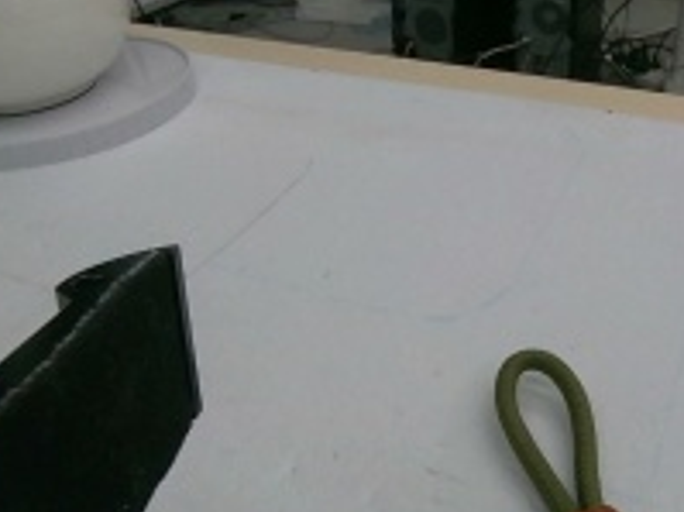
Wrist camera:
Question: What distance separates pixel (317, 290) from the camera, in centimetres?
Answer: 31.6 centimetres.

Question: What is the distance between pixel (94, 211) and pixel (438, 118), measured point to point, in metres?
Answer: 0.188 metres.

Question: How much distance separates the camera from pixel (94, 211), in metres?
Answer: 0.388 metres.

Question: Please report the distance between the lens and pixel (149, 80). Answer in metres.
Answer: 0.483 metres.

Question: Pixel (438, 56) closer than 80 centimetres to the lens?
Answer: No.

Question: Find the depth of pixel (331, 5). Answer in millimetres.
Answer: 2645 millimetres.

